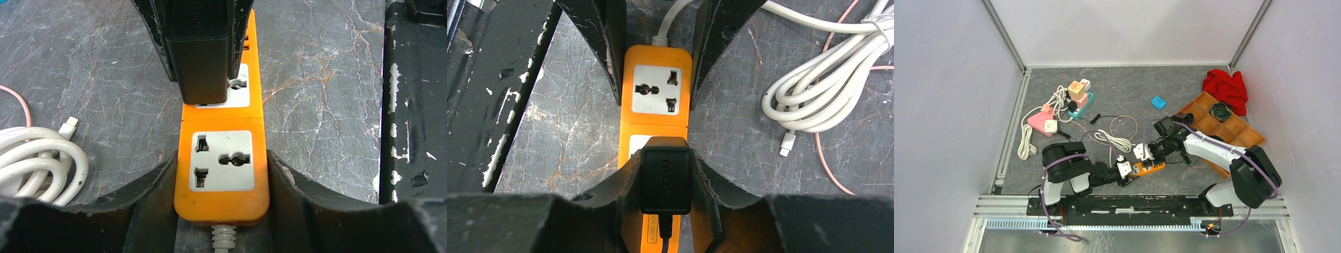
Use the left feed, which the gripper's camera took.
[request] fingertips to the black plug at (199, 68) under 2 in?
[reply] no
